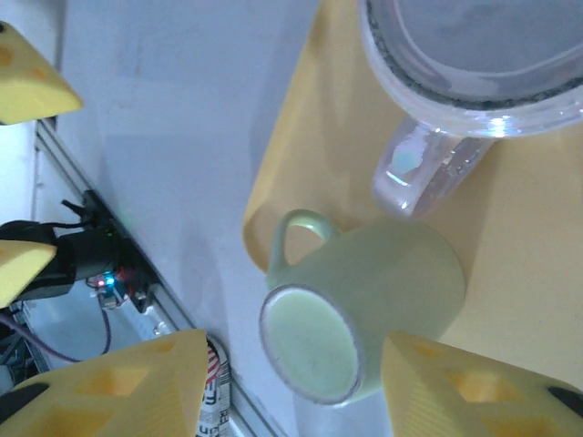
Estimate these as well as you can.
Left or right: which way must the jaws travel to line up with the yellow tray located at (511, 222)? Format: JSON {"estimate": "right"}
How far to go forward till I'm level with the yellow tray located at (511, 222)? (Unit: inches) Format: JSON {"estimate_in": 4.0}
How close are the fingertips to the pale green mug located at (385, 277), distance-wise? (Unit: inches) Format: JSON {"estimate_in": 3.3}
